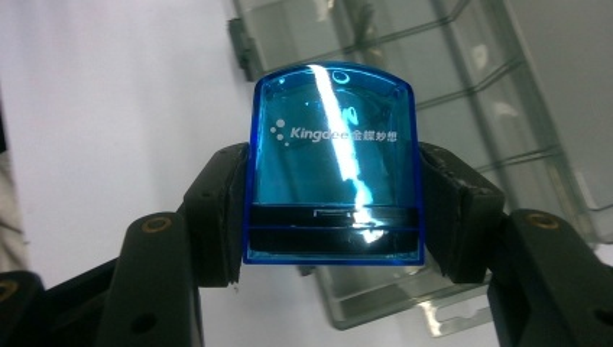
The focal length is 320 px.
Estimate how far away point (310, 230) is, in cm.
7.7
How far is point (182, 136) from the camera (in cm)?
19.8
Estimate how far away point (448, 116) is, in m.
0.192
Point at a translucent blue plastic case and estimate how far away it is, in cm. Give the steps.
Pixel: (333, 195)
Edges: (333, 62), (333, 263)
Size in pixels = 263 − 62 = 201 px
Physical size ≈ 5.2 cm
Depth = focal length × physical size / size in pixels = 320 × 5.2 / 201 = 8.3 cm
